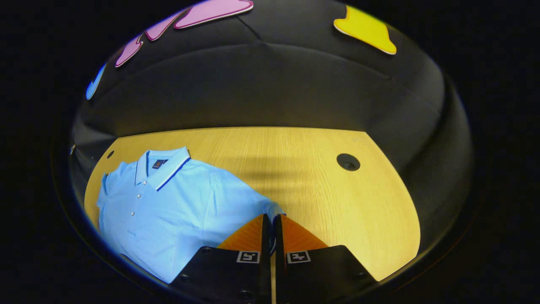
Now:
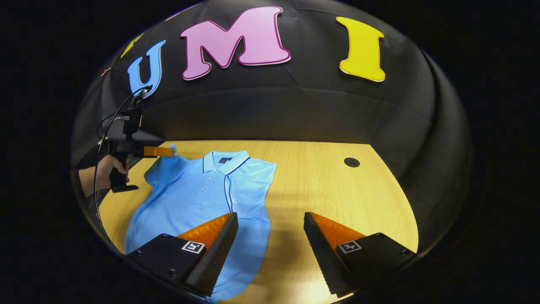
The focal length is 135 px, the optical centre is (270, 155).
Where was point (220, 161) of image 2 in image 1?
[154, 166]
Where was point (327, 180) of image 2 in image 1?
[311, 201]
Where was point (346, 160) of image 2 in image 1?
[339, 158]
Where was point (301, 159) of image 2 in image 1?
[268, 159]
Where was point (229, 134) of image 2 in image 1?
[172, 124]
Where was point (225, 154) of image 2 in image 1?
[161, 154]
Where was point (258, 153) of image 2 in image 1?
[204, 150]
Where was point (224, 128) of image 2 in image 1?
[165, 117]
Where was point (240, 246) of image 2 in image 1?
out of view
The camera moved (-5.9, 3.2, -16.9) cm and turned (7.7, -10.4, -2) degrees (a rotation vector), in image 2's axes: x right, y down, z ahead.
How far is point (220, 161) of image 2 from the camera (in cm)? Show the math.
Same point in image 1: (154, 166)
Lens distortion: too large to triangulate
Estimated depth ≈ 45.1 cm
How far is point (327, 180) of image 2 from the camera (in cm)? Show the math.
Same point in image 1: (311, 201)
Lens distortion: too large to triangulate
Estimated depth ≈ 33.6 cm
